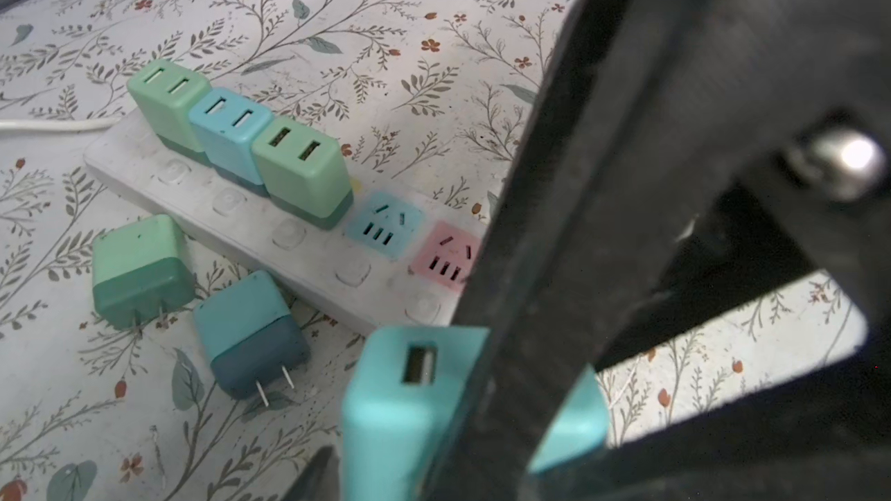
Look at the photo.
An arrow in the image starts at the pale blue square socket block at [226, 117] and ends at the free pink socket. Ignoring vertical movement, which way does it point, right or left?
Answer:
right
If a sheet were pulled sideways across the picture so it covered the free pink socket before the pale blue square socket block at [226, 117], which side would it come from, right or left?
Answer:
right
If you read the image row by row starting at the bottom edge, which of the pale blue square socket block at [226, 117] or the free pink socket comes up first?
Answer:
the free pink socket
